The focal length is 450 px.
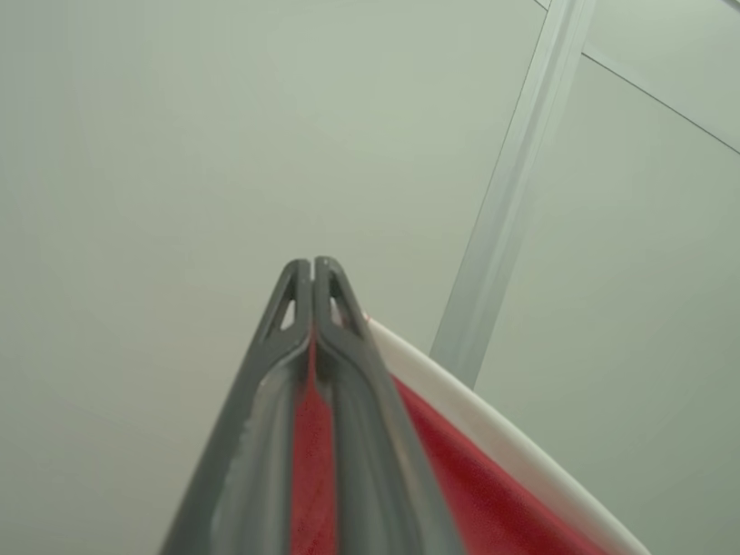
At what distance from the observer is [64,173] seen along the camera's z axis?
1.061ft

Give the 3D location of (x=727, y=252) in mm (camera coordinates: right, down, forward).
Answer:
(502, -38, 695)

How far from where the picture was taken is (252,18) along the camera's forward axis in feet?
1.26

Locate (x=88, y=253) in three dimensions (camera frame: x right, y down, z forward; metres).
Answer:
(-0.235, -0.019, 0.338)

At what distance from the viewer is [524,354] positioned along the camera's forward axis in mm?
563

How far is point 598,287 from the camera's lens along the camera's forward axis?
599 millimetres

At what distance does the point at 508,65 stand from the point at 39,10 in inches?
18.72

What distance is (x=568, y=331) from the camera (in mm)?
588

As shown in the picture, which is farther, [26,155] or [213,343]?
[213,343]

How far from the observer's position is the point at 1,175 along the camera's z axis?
0.991 feet

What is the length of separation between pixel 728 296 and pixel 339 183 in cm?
61.2

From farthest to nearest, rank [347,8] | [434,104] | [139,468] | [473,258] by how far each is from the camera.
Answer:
1. [473,258]
2. [434,104]
3. [347,8]
4. [139,468]

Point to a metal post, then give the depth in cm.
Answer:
[532, 116], 53.7 cm

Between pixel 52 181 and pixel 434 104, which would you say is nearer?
pixel 52 181

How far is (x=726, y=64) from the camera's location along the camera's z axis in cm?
66.1

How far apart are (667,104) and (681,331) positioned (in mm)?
305

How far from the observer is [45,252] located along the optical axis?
323 millimetres
